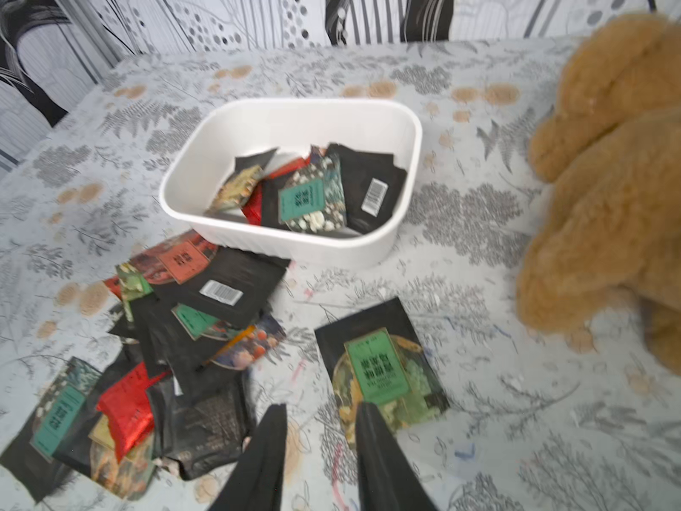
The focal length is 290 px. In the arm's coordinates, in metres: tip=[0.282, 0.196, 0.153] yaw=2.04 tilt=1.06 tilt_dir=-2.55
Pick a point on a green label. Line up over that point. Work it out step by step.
Green label: at (371, 352)
Spot straight below the gripper: (361, 441)
Offset right in the picture ≈ 0.013 m
Offset up in the picture ≈ 0.057 m
Picture right, in the arm's axes = (cos(yaw), sin(yaw)) = (cos(2.04), sin(2.04)) = (-0.452, 0.892)
Picture up, in the arm's axes = (-sin(yaw), cos(yaw)) = (-0.892, -0.452)
Move = offset right * picture right + offset up * picture up = 0.013 * (-0.452, 0.892) + 0.057 * (-0.892, -0.452) = (-0.057, -0.014) m
Target = tip + move = (0.282, 0.196) + (-0.057, -0.014) = (0.225, 0.182) m
Length of the move = sqrt((-0.057)^2 + (-0.014)^2) = 0.059 m
Lined up already (within 0.02 m)? 0.059 >= 0.02, so no
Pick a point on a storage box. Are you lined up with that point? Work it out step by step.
Storage box: at (249, 126)
Spot straight below the gripper: (361, 441)
Offset right in the picture ≈ -0.114 m
Offset up in the picture ≈ 0.313 m
Picture right, in the arm's axes = (cos(yaw), sin(yaw)) = (cos(2.04), sin(2.04)) = (-0.452, 0.892)
Picture up, in the arm's axes = (-sin(yaw), cos(yaw)) = (-0.892, -0.452)
Move = offset right * picture right + offset up * picture up = -0.114 * (-0.452, 0.892) + 0.313 * (-0.892, -0.452) = (-0.228, -0.243) m
Target = tip + move = (0.282, 0.196) + (-0.228, -0.243) = (0.054, -0.047) m
Length of the move = sqrt((-0.228)^2 + (-0.243)^2) = 0.333 m
Lined up (within 0.02 m)? 0.333 >= 0.02, so no
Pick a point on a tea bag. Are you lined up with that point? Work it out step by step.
Tea bag: at (312, 196)
Spot straight below the gripper: (361, 441)
Offset right in the picture ≈ -0.031 m
Offset up in the picture ≈ 0.189 m
Picture right, in the arm's axes = (cos(yaw), sin(yaw)) = (cos(2.04), sin(2.04)) = (-0.452, 0.892)
Picture up, in the arm's axes = (-sin(yaw), cos(yaw)) = (-0.892, -0.452)
Move = offset right * picture right + offset up * picture up = -0.031 * (-0.452, 0.892) + 0.189 * (-0.892, -0.452) = (-0.155, -0.113) m
Target = tip + move = (0.282, 0.196) + (-0.155, -0.113) = (0.127, 0.083) m
Length of the move = sqrt((-0.155)^2 + (-0.113)^2) = 0.192 m
Lined up (within 0.02 m)? 0.192 >= 0.02, so no
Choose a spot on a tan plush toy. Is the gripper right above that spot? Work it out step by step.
Tan plush toy: at (652, 70)
Spot straight below the gripper: (361, 441)
Offset right in the picture ≈ 0.222 m
Offset up in the picture ≈ 0.198 m
Picture right, in the arm's axes = (cos(yaw), sin(yaw)) = (cos(2.04), sin(2.04)) = (-0.452, 0.892)
Picture up, in the arm's axes = (-sin(yaw), cos(yaw)) = (-0.892, -0.452)
Move = offset right * picture right + offset up * picture up = 0.222 * (-0.452, 0.892) + 0.198 * (-0.892, -0.452) = (-0.277, 0.109) m
Target = tip + move = (0.282, 0.196) + (-0.277, 0.109) = (0.005, 0.305) m
Length of the move = sqrt((-0.277)^2 + 0.109^2) = 0.298 m
Lined up (within 0.02 m)? 0.298 >= 0.02, so no
